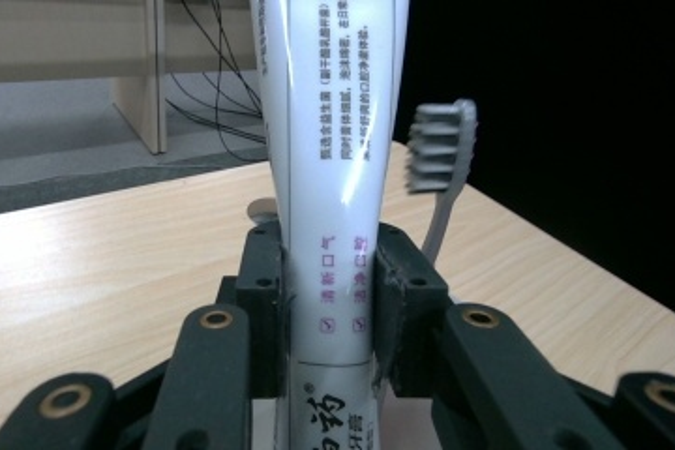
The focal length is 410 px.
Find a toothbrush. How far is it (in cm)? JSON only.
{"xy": [441, 143], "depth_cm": 12.5}
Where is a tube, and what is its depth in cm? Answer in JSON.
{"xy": [327, 42], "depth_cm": 8.5}
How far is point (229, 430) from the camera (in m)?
0.049
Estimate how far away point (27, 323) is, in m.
0.245
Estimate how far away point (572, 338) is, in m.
0.311
